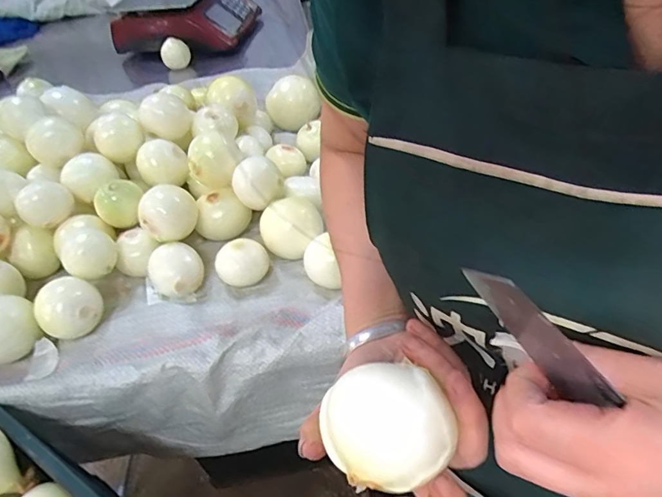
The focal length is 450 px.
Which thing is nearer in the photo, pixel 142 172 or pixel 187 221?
pixel 187 221

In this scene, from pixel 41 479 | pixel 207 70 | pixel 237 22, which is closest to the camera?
pixel 41 479

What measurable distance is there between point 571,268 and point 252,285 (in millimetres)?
452

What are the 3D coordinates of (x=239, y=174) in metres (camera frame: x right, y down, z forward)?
(-0.126, -0.102, 0.622)

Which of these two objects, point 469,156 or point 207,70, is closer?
point 469,156

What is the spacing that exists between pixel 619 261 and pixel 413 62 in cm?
13.2

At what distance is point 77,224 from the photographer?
0.62 m

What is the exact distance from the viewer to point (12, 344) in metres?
0.53

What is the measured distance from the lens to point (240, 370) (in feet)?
1.60

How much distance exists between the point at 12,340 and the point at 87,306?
89mm

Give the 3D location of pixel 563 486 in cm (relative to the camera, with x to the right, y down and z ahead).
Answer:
(9.6, 9.8, 18.7)

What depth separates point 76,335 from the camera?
554 mm

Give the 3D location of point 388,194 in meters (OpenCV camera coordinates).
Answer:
(0.035, -0.033, 0.273)

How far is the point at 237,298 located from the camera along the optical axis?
0.59 meters

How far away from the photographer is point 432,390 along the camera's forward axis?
236mm

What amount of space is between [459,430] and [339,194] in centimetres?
24.4

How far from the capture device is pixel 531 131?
0.657 ft

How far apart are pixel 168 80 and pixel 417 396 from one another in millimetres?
1182

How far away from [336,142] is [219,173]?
263mm

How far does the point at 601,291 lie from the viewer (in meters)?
0.20

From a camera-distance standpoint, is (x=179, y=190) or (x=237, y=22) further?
(x=237, y=22)

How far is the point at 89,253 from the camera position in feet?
1.85

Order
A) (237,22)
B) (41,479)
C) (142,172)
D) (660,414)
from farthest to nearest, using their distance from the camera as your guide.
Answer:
1. (237,22)
2. (142,172)
3. (41,479)
4. (660,414)
